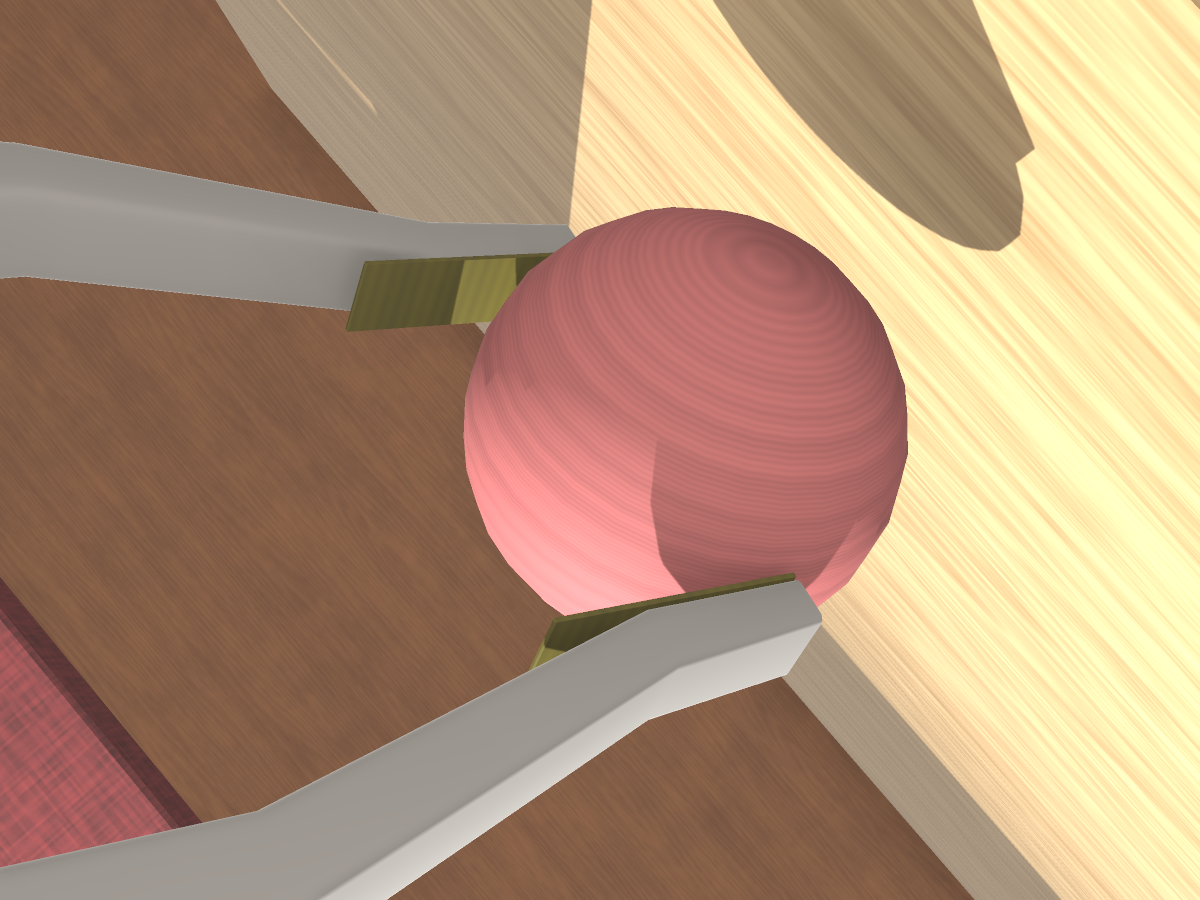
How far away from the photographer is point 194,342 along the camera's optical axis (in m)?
1.421

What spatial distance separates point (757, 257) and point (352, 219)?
0.063m

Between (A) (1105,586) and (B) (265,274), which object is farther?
(A) (1105,586)

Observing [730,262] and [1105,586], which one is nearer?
[730,262]

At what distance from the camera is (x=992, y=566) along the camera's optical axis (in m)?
0.396

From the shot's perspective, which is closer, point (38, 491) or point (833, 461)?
point (833, 461)

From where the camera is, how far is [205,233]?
0.223m

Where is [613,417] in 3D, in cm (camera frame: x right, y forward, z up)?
(0.2, 20.3, 0.4)

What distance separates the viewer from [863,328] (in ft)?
0.708

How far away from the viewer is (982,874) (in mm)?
1107

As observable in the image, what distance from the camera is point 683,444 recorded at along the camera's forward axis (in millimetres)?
201

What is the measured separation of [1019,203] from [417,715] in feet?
3.998

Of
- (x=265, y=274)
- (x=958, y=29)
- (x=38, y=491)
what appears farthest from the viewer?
(x=38, y=491)

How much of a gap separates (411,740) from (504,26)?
11.42 inches

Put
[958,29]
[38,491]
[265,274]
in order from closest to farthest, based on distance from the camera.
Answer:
[958,29] → [265,274] → [38,491]

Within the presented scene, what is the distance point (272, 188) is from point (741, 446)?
4.260ft

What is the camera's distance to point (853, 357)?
211 mm

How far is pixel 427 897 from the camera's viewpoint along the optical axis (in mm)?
1371

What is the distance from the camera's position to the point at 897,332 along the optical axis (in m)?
0.317

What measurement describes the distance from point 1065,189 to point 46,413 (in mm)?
1336

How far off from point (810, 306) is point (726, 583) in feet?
0.129

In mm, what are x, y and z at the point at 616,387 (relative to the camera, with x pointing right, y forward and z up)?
(2, 203, 8)

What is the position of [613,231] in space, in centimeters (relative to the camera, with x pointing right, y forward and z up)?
(0.2, 22.0, 3.1)
